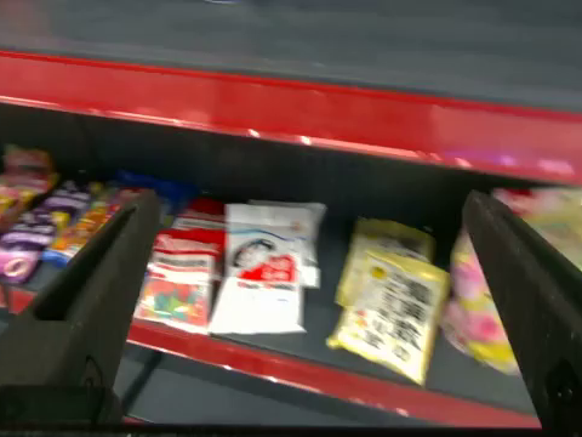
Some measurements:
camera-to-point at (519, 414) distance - 53 cm
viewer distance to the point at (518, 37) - 33 cm
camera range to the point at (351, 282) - 64 cm
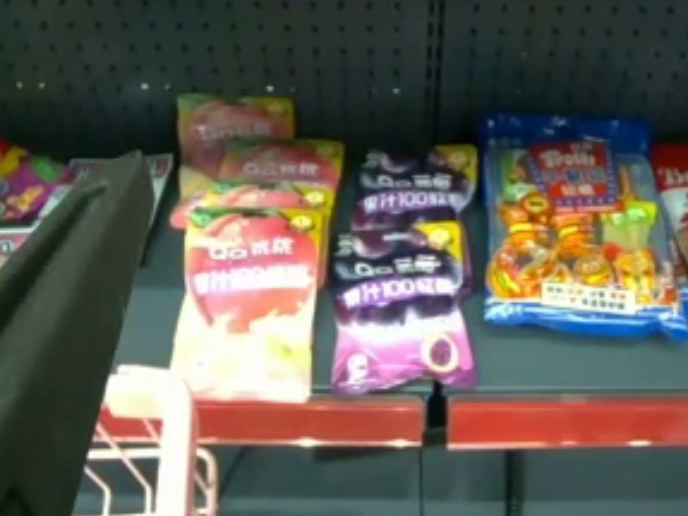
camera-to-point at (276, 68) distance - 71 cm
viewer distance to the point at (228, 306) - 63 cm
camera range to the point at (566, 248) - 64 cm
